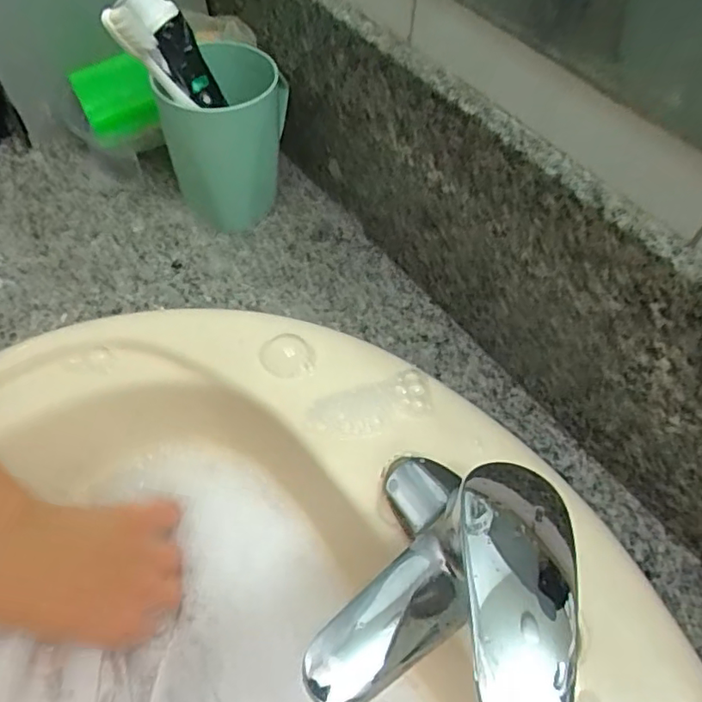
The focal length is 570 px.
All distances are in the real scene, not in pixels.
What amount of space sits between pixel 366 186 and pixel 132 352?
0.667 ft

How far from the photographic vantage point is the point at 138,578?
0.337 meters

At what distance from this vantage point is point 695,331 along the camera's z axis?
0.854ft

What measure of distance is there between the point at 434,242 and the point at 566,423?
14.8 centimetres

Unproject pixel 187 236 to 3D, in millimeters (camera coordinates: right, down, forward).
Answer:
(-128, -90, 451)

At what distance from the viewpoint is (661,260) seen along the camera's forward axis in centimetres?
25.8

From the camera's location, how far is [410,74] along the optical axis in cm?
33.2

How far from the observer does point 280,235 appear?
0.458 meters

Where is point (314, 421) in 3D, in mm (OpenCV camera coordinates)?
(-22, 42, 344)

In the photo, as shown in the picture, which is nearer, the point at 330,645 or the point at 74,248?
the point at 330,645

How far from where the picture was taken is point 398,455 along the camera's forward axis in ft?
1.103

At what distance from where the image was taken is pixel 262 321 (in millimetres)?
393

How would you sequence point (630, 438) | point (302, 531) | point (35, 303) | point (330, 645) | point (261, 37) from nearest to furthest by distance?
point (330, 645)
point (630, 438)
point (302, 531)
point (35, 303)
point (261, 37)

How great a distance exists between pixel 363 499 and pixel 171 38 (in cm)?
31.7

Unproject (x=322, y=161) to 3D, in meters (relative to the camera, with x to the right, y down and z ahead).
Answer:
(-0.023, -0.153, 0.463)

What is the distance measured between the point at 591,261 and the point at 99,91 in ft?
1.290

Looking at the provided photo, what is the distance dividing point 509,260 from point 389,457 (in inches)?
5.39

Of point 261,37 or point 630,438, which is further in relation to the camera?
point 261,37

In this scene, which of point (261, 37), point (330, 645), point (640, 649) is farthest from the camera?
point (261, 37)

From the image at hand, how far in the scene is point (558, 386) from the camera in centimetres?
36.0

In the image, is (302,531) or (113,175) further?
(113,175)

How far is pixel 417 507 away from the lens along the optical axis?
314mm

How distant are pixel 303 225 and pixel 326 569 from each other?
26.3cm
